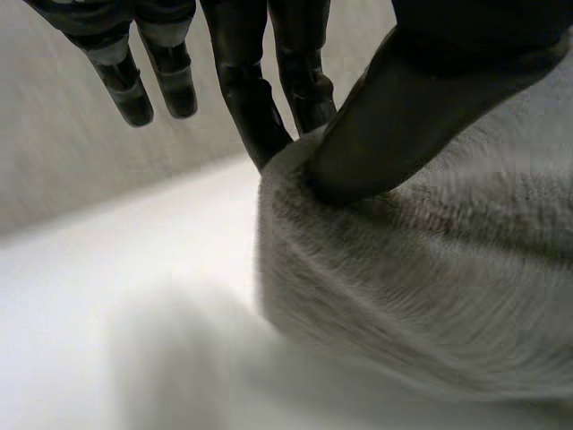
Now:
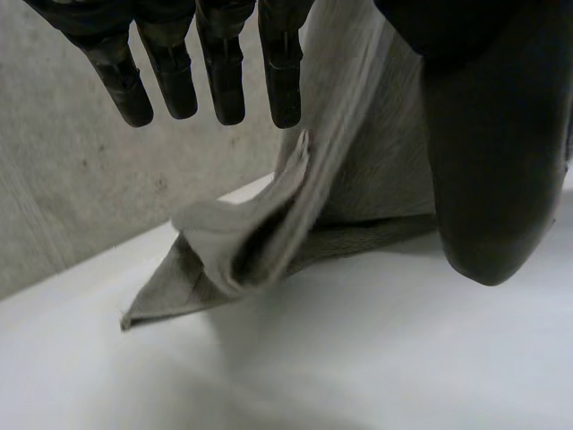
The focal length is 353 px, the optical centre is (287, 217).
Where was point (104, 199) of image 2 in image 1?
[217, 124]
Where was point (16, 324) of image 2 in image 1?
[155, 227]
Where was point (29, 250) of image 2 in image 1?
[156, 163]
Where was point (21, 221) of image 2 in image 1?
[151, 137]
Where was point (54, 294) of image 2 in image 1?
[178, 206]
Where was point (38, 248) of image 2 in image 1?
[162, 163]
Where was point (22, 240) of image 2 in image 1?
[151, 154]
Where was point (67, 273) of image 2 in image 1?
[184, 189]
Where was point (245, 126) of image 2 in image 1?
[353, 64]
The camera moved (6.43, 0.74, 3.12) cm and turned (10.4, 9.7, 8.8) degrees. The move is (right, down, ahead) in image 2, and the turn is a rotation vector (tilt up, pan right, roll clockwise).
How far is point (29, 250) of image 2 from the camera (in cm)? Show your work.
Match in image 1: (156, 163)
Lens distortion: small
Corrected for the turn = (156, 163) rotated by (-10.4, -9.7, -8.8) degrees = (82, 253)
Disparity in x = 82 - 29 = 53 px
Pixels from centre = 82 - 287 = -205 px
Depth = (focal length * move right - pixels from centre * move ahead) / disparity = (353 * 6.43 - (-205) * 3.12) / 53 = (2269.79 - (-639.6)) / 53 = 2909.39 / 53 = 54.9 cm
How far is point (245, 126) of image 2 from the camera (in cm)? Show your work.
Match in image 1: (353, 64)
Lens distortion: small
Corrected for the turn = (353, 64) rotated by (-10.4, -9.7, -8.8) degrees = (273, 133)
Disparity in x = 273 - 245 = 28 px
Pixels from centre = 273 - 287 = -14 px
Depth = (focal length * move right - pixels from centre * move ahead) / disparity = (353 * 6.43 - (-14) * 3.12) / 28 = (2269.79 - (-43.68)) / 28 = 2313.47 / 28 = 82.6 cm
